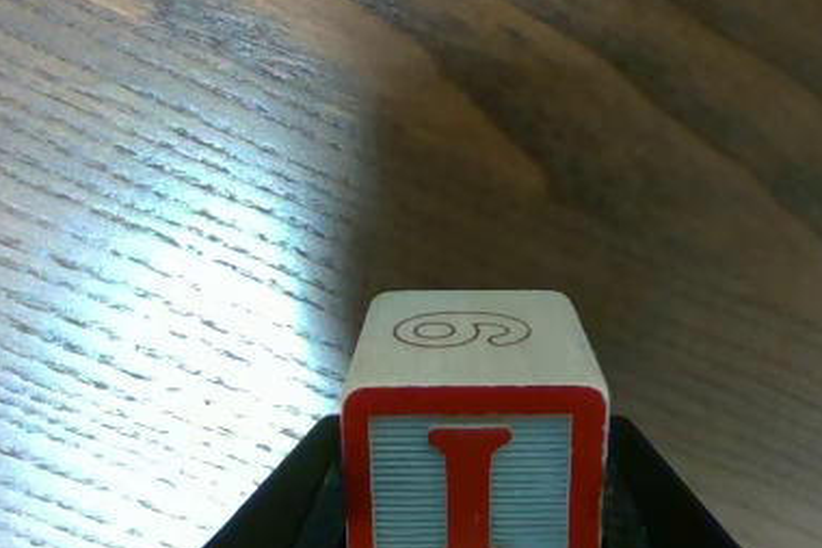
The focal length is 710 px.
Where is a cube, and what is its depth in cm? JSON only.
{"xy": [474, 397], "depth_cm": 8.1}
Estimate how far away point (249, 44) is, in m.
0.10
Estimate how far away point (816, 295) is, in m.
0.11
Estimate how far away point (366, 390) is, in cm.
8.1
